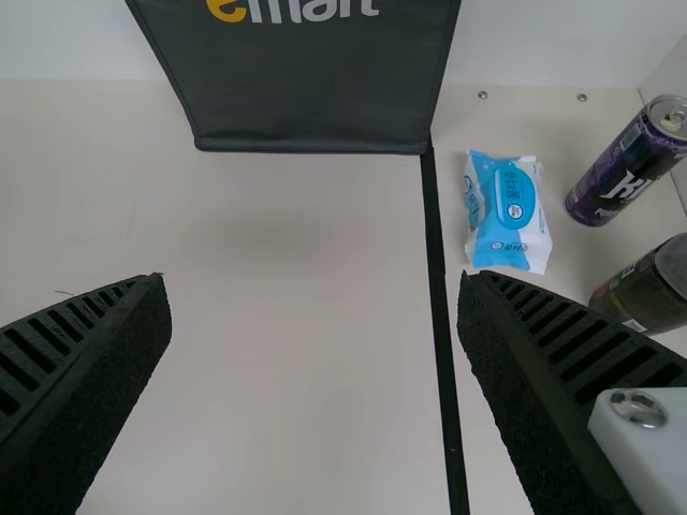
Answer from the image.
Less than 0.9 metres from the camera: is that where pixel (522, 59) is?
Yep.

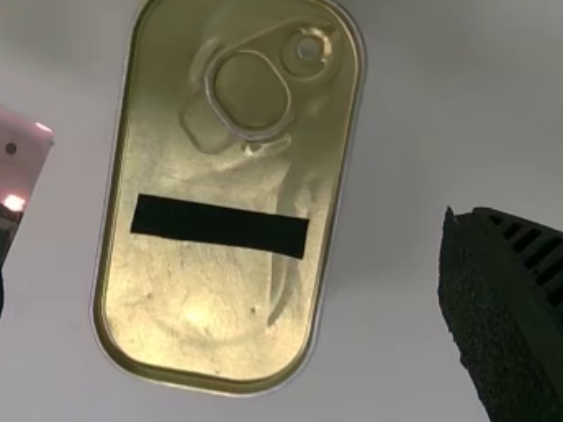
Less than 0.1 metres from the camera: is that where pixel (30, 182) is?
Nope.

